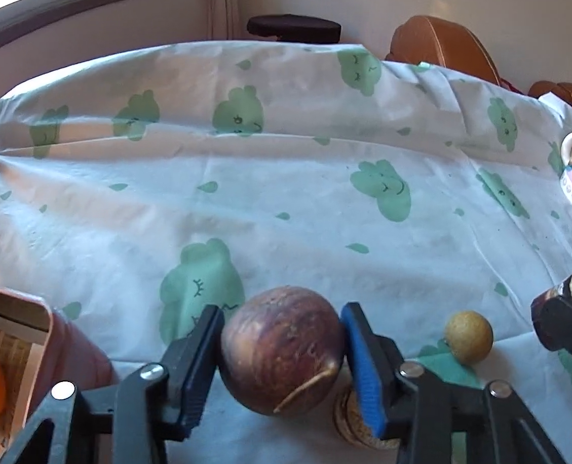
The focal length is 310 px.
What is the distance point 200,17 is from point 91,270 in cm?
212.8

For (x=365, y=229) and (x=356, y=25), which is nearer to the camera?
(x=365, y=229)

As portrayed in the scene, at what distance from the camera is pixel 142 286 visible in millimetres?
146

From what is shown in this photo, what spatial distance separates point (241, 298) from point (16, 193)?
21.7cm

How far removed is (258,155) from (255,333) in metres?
0.165

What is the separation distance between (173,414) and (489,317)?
167mm

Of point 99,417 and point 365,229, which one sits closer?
point 99,417

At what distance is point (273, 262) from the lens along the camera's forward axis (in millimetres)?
163

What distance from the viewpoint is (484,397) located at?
6.2cm

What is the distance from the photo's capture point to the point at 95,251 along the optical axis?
158mm

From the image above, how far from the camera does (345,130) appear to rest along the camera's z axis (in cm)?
25.3

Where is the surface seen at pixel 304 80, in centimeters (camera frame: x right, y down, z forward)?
(1.7, -13.7, 25.5)

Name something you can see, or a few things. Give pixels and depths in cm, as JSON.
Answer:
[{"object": "small yellow fruit", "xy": [469, 336], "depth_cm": 12.1}, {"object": "round purple-brown fruit", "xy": [282, 359], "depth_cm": 8.6}]

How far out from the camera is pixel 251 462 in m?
0.096

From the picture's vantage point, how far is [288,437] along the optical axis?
0.104 meters

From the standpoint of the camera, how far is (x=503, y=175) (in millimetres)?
252

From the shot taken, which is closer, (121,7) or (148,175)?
(148,175)

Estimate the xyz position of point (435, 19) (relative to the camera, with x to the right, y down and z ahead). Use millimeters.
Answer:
(670, -947, 1018)
